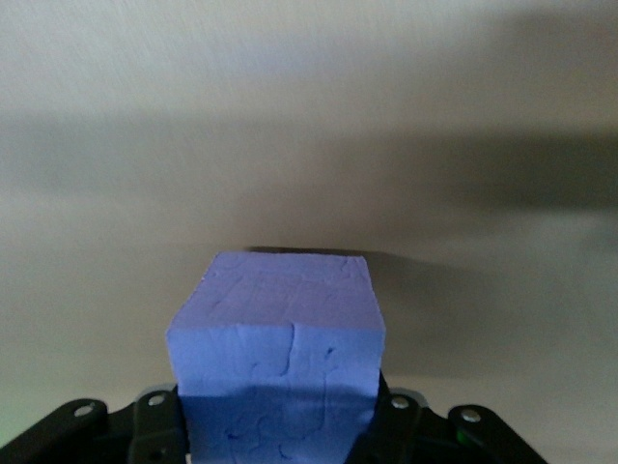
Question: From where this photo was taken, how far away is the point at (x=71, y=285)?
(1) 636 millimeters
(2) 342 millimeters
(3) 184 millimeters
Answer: (3)

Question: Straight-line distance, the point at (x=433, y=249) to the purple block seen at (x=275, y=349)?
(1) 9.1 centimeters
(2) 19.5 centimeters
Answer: (1)

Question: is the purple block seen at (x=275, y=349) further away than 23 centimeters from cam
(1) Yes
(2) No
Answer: (2)

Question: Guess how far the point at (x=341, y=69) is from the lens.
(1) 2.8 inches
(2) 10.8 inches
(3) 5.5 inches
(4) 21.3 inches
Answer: (3)

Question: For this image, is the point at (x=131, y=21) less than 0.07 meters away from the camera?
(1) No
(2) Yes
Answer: (1)

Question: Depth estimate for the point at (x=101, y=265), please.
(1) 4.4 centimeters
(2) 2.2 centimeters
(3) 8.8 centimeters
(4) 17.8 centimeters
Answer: (4)

